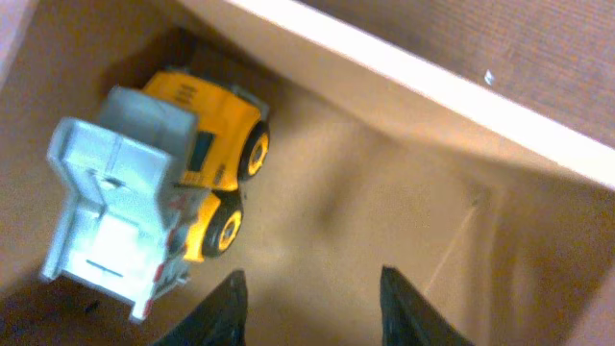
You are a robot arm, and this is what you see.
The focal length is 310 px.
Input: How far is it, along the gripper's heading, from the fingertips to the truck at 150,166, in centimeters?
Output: Still 2.3 cm.
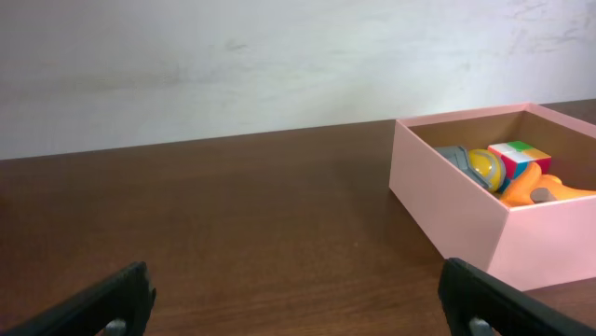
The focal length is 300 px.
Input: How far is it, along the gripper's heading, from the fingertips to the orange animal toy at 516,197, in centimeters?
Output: Still 17.4 cm.
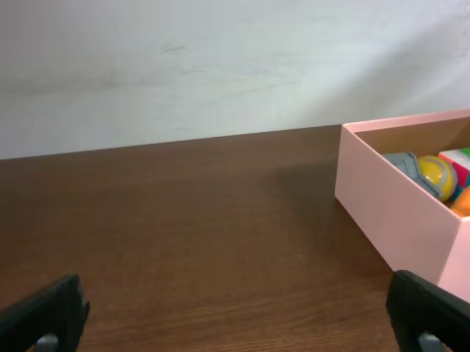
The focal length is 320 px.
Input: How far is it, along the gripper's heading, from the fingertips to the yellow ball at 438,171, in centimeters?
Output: Still 25.7 cm.
